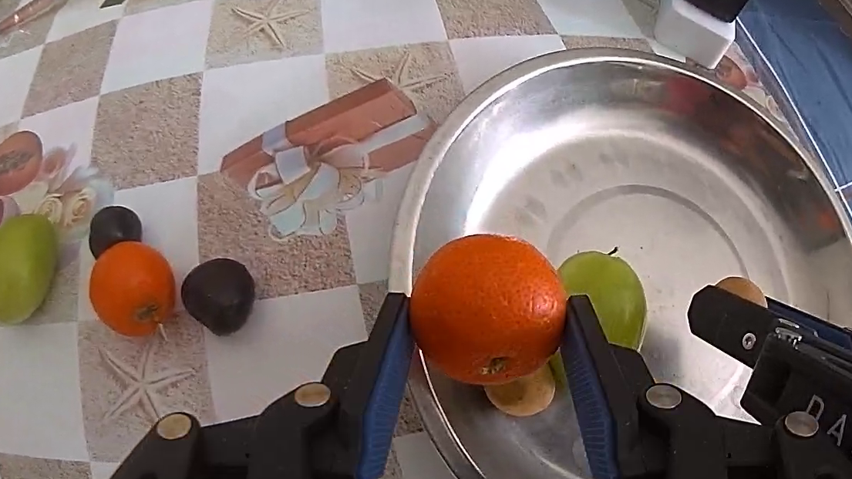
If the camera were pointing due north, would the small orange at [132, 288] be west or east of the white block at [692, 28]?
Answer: west
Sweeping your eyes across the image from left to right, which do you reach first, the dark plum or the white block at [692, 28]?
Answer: the dark plum
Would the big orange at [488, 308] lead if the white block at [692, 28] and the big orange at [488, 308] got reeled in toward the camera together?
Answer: yes
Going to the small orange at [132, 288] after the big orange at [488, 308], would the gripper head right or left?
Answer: left
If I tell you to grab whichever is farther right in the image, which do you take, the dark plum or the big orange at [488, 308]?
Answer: the big orange
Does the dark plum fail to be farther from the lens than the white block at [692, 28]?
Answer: yes
